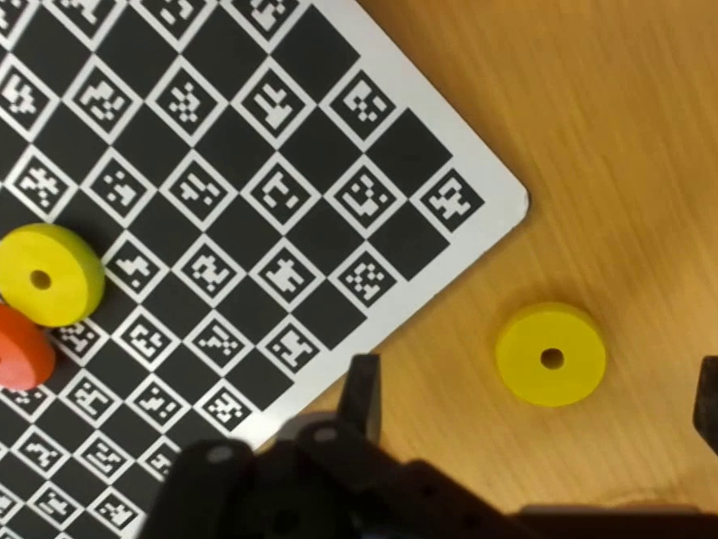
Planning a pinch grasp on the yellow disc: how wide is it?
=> 0.037 m.
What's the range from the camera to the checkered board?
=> 0.189 m.
